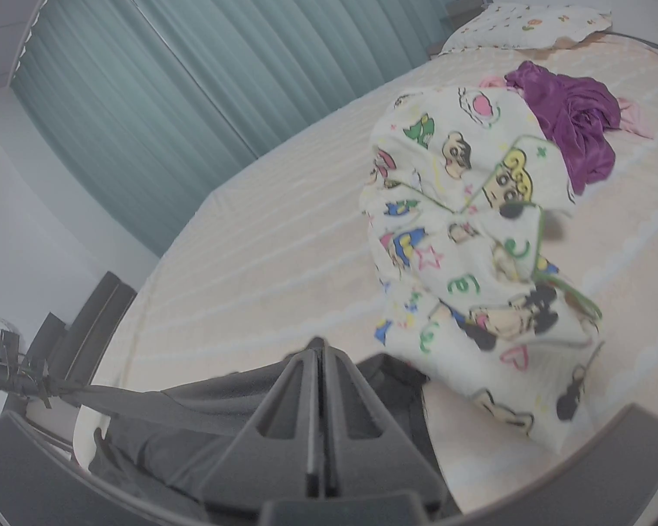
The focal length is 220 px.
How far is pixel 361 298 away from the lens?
0.229m

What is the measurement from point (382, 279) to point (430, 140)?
0.499ft

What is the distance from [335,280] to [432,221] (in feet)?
0.417

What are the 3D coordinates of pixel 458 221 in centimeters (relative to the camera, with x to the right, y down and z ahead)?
(10.0, -3.0, 15.9)

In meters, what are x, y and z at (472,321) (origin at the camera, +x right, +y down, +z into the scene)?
(0.093, 0.039, 0.133)

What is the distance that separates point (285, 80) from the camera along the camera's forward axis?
106.8 cm

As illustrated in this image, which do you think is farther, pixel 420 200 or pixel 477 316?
pixel 420 200

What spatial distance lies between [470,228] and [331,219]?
0.234m

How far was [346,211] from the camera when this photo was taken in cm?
34.1

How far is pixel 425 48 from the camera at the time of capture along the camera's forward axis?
0.965 m

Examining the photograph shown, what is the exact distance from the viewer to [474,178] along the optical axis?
0.167m

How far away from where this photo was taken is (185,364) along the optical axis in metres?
0.303

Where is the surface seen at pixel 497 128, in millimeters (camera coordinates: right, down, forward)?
(149, -111, 148)

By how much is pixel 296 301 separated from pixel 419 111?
0.270 metres

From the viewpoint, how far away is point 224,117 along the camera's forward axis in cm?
118.7

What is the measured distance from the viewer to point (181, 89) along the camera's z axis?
101.3cm

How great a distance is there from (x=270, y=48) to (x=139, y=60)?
0.928 m

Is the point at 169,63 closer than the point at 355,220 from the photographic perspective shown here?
No

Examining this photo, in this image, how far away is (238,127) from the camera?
125.1 centimetres

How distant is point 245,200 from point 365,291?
60.1 centimetres

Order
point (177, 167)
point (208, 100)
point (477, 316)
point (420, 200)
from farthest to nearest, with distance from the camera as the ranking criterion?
point (177, 167), point (208, 100), point (420, 200), point (477, 316)

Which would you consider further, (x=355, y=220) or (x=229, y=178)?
(x=229, y=178)

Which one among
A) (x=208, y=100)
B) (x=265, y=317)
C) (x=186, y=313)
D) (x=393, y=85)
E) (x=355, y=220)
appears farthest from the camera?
(x=208, y=100)
